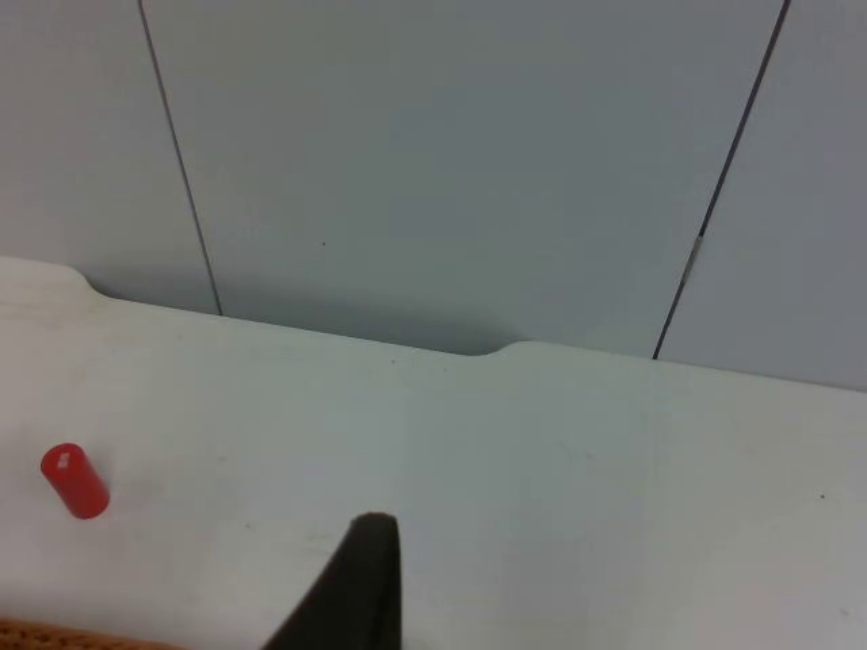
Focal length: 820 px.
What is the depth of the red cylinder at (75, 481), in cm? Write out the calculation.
Physical span ≈ 2.9 cm
Edge pixels: (58, 493), (93, 469)
Apparent span = sqrt((93 - 58)^2 + (493 - 469)^2) = 42 px
Depth = focal length * physical span / apparent span = 820 * 2.9 / 42 = 56.6 cm
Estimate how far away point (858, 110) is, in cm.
51.8
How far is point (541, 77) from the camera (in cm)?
54.1
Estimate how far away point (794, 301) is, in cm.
65.3
